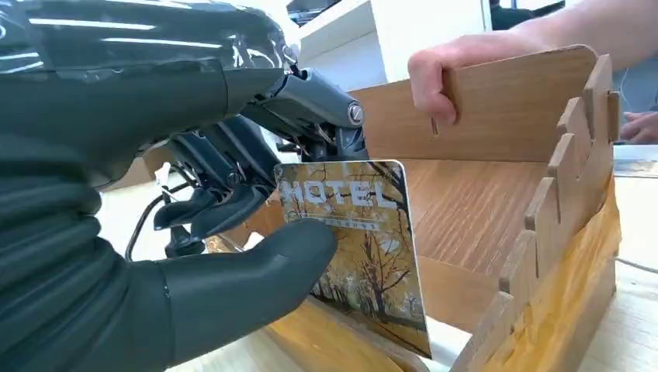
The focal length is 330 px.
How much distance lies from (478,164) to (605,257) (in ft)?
0.276

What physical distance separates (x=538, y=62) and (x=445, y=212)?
9.4 cm

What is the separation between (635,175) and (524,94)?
23.9cm

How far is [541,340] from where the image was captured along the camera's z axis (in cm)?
11.8

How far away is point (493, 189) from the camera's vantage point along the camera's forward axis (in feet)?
0.635

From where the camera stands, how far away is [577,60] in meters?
0.160

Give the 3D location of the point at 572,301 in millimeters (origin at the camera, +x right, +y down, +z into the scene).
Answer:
(98, 47, 136)

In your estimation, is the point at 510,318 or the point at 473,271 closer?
the point at 510,318

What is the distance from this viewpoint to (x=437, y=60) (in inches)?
8.30

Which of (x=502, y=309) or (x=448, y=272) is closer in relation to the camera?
(x=502, y=309)

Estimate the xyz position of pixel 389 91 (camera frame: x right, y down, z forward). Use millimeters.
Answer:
(42, -74, 256)

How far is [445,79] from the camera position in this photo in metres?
0.217

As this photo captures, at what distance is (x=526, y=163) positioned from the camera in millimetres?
195

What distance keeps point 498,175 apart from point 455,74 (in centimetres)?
6.9

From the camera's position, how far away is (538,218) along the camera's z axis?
0.113m

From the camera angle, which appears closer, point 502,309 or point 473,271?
point 502,309

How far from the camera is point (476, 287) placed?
0.499 ft
